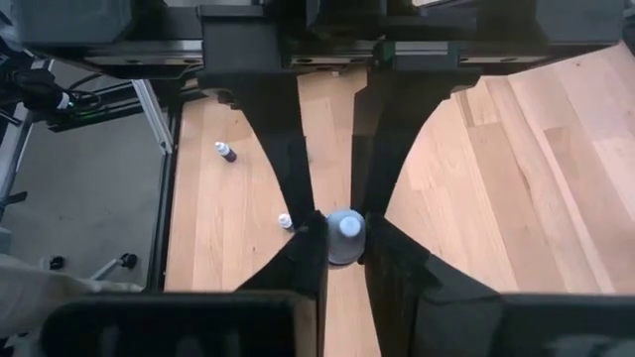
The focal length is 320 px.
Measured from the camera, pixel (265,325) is 35 millimeters away.
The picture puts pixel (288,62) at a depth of 103 millimeters.
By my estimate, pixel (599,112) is 426 millimeters from the camera.
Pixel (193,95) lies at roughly 603 millimeters from the camera.
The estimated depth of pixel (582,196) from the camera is 392 millimeters.
